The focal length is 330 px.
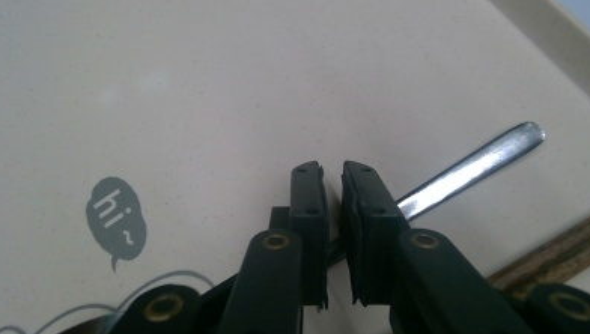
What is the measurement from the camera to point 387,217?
0.235 feet

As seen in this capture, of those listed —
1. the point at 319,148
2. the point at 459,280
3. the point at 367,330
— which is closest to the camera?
the point at 459,280

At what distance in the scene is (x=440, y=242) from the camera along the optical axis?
2.63 inches

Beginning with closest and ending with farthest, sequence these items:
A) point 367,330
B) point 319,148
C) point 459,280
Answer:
point 459,280
point 367,330
point 319,148

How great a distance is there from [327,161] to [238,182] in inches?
1.30

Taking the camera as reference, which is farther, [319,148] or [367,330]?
[319,148]

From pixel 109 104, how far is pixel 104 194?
0.126 feet

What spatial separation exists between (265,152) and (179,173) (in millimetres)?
32

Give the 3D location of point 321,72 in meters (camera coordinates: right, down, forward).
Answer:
(0.011, -0.038, 0.132)

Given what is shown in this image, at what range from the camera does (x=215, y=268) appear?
0.108 m

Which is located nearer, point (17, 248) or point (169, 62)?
point (17, 248)

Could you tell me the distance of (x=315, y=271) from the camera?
2.90 inches

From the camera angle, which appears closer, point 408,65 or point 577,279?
point 577,279

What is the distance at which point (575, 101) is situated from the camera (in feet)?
0.395

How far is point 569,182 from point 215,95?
0.133 meters

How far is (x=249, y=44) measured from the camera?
0.140m

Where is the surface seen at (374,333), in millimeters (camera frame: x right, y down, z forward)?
(24, 51, 98)

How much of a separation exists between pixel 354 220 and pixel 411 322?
0.025 meters

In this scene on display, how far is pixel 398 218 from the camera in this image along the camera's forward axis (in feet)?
0.236

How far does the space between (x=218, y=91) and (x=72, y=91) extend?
2.43 inches

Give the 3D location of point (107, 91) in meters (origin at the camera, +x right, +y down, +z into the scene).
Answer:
(-0.077, -0.031, 0.136)

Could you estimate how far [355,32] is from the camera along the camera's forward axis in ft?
0.454

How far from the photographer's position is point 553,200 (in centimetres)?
10.8
